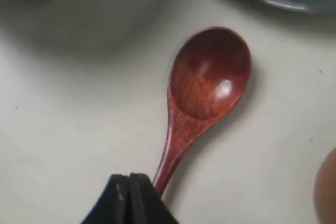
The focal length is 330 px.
Query: L/R offset to the brown cup at column 334, row 197 from the tips? Report lengths in centimetres.
Result: Just about 8.7 centimetres right.
Query: How far must the end effector move forward until its tips are level with the brown cup at column 334, row 197? Report lengths in centimetres.
Result: 1.8 centimetres in the pointing direction.
